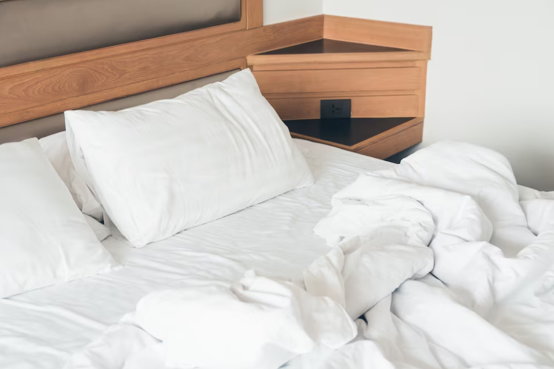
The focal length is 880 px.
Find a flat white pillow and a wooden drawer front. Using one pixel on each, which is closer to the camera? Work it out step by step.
Flat white pillow: at (185, 158), depth: about 221.6 cm
Wooden drawer front: at (339, 79), depth: about 292.2 cm
Compare the depths: 221.6 < 292.2
Answer: flat white pillow
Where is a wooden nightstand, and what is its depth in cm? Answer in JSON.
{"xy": [355, 82], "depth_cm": 292.9}
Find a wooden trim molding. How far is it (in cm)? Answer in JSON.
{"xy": [378, 32], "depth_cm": 298.3}
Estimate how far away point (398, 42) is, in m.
2.942
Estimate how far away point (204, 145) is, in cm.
225.0
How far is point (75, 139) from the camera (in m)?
2.189
